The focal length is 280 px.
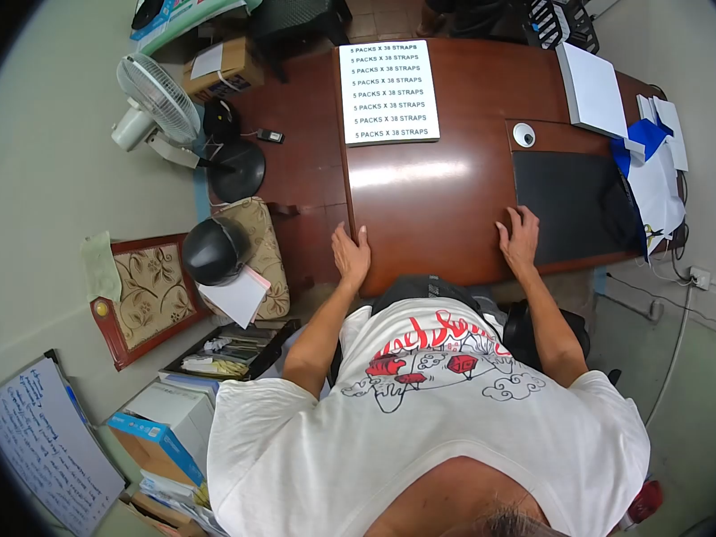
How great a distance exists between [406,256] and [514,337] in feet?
1.99

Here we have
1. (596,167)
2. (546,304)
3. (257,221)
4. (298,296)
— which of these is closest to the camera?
(546,304)

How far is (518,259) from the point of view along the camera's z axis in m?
0.54

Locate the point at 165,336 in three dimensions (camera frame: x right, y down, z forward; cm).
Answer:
(-80.6, 28.9, 91.5)

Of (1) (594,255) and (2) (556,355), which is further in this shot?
(1) (594,255)

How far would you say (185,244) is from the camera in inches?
31.68

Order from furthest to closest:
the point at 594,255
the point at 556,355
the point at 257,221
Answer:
the point at 257,221 > the point at 594,255 > the point at 556,355

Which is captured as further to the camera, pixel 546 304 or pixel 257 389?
pixel 546 304

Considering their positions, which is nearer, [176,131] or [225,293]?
[176,131]

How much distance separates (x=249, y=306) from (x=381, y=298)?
692mm

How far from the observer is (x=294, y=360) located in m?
0.43

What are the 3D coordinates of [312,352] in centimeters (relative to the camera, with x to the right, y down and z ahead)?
(-7.8, 14.2, 44.9)

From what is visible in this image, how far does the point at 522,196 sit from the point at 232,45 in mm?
1978

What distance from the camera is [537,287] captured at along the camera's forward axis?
0.49m

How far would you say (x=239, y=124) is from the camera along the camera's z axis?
1323 mm

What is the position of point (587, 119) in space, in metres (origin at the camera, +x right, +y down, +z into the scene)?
(0.614, -0.402, 0.463)

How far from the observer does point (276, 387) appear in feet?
1.01

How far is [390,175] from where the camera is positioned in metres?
0.62

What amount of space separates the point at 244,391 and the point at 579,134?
957 millimetres

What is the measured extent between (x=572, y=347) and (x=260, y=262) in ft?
3.33

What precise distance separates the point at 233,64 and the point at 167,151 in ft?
4.16

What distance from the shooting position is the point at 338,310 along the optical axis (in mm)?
536

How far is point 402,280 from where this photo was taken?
55.7 centimetres
